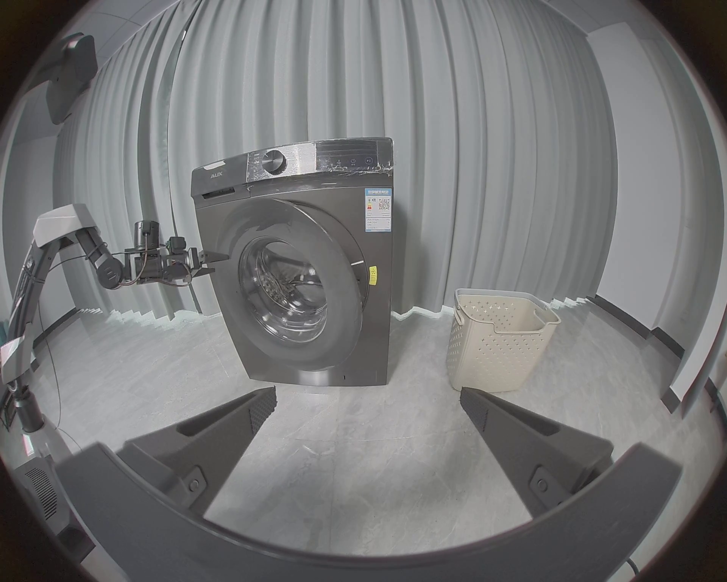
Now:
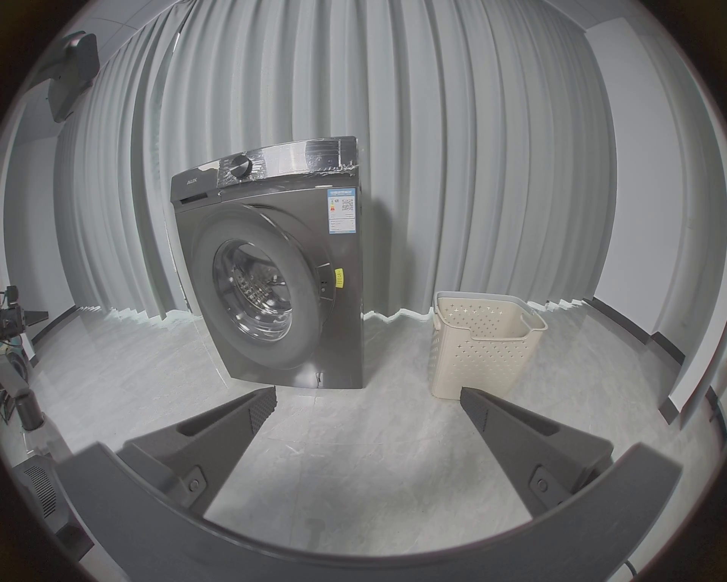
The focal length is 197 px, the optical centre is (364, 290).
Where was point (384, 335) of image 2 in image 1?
[400, 333]
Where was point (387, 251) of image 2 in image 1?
[402, 250]
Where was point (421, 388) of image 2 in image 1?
[442, 383]
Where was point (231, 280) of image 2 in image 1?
[254, 279]
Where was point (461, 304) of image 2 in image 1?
[479, 301]
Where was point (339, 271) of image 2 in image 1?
[373, 268]
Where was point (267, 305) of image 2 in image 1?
[294, 305]
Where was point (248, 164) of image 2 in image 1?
[282, 159]
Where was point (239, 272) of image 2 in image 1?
[261, 272]
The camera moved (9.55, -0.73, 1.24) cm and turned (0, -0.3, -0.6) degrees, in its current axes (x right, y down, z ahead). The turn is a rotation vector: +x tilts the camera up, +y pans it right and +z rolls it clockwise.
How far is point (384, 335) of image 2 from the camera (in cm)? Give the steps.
Same point in image 1: (400, 333)
Lens distortion: small
Without the rotation = (400, 333) rotated by (0, 0.3, 0.6) degrees = (401, 333)
Shift in x = 401 - 384 = 17 px
Pixels from centre = 401 - 364 = 37 px
Depth = (focal length * move right - pixels from centre * move ahead) / shift = (197 * 9.55 - 37 * 1.24) / 17 = (1881.35 - 45.88) / 17 = 1835.47 / 17 = 108.0 cm
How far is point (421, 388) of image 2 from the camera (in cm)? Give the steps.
Same point in image 1: (442, 383)
Lens distortion: too large to triangulate
Depth: about 74.5 cm
